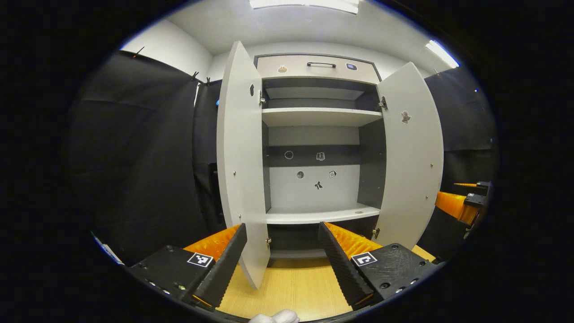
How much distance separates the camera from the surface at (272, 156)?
About 66.3 cm
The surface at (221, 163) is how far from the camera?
About 21.4 cm
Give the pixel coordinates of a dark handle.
(321, 64)
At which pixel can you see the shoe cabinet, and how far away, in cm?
(314, 134), 65.8 cm
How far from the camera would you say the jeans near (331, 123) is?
I can't see the jeans here.
